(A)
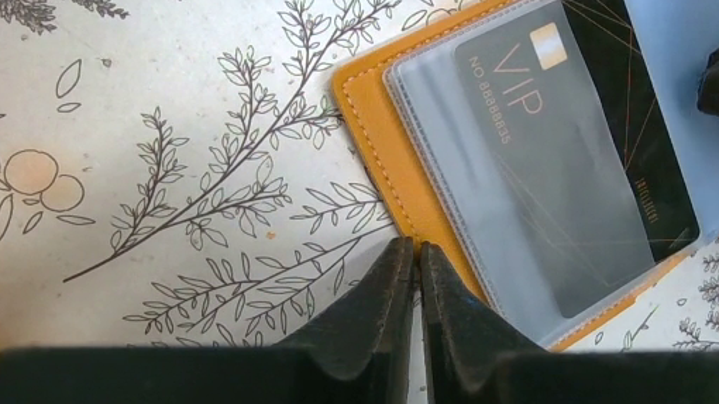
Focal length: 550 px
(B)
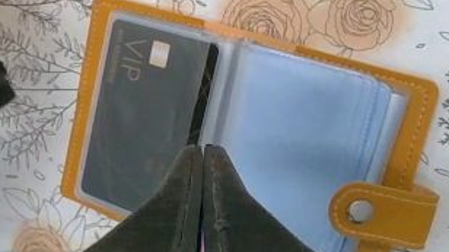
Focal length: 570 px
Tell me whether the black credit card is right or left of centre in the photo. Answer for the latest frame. left
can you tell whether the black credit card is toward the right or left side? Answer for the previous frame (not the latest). right
